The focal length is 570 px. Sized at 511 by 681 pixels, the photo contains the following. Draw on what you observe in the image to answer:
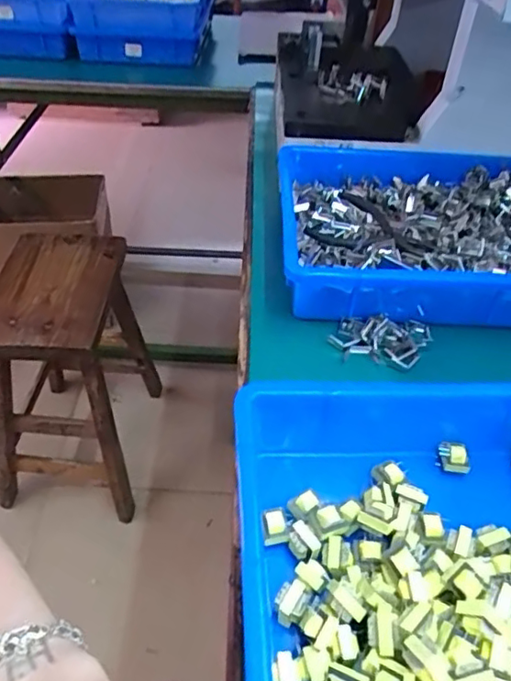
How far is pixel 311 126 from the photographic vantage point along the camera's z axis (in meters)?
0.647

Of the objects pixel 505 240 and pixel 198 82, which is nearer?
pixel 505 240

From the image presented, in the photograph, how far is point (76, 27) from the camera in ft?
3.210

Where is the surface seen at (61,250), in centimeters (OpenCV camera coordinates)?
(-35.9, -16.6, 104.2)

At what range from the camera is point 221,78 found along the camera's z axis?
3.757 feet

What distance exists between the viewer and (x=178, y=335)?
5.071ft

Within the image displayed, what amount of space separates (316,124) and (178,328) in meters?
0.971

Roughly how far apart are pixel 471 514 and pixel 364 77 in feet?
1.635

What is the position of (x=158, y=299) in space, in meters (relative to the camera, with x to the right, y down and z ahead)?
(-0.272, -0.115, 1.587)

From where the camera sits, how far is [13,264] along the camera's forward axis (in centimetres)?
102.4

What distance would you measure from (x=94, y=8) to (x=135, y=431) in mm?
857

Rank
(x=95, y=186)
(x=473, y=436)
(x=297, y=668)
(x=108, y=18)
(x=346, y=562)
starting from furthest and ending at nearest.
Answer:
(x=95, y=186) > (x=108, y=18) > (x=473, y=436) > (x=346, y=562) > (x=297, y=668)

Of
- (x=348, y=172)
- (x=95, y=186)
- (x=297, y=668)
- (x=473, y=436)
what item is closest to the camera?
(x=297, y=668)

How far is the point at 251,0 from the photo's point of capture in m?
2.059

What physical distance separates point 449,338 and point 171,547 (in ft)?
2.667

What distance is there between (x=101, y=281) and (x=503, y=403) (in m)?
0.766

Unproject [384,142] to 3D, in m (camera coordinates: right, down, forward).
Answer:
(0.144, -0.222, 0.638)

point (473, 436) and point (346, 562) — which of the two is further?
point (473, 436)

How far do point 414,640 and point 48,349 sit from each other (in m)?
0.738

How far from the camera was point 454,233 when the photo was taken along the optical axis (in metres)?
0.586

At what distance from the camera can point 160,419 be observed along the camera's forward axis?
4.383 feet

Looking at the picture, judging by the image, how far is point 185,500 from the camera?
119.3 centimetres
